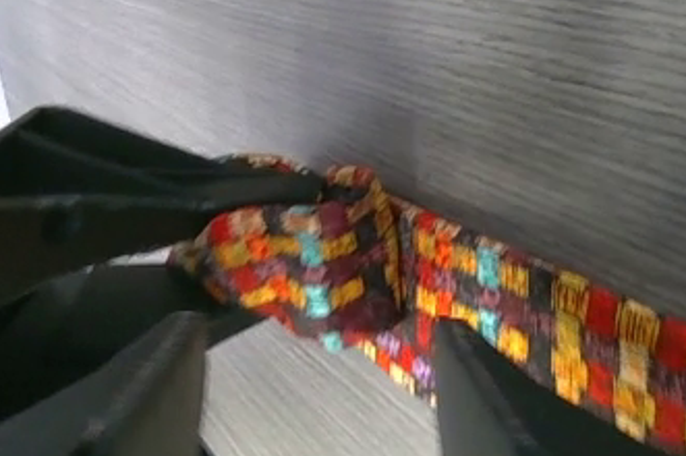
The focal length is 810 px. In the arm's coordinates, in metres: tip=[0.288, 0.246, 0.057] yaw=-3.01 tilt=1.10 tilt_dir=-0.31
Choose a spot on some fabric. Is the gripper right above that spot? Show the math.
Fabric: pixel (357, 270)
Where the gripper would land: (486, 281)
Gap right in the picture: about -0.027 m
Gap up in the picture: about -0.007 m
Picture right, in the arm's axes = (cos(yaw), sin(yaw)) = (cos(-3.01), sin(-3.01)) = (-0.991, -0.131)
Picture up, in the arm's axes = (-sin(yaw), cos(yaw)) = (0.131, -0.991)
Move = gap right * picture right + gap up * picture up = -0.027 * (-0.991, -0.131) + (-0.007) * (0.131, -0.991) = (0.026, 0.010) m
Goal = tip + move = (0.288, 0.246) + (0.026, 0.010) = (0.314, 0.256) m
Length of the move = sqrt(0.026^2 + 0.010^2) = 0.028 m
Lined up (within 0.02 m)? 0.028 >= 0.02, so no
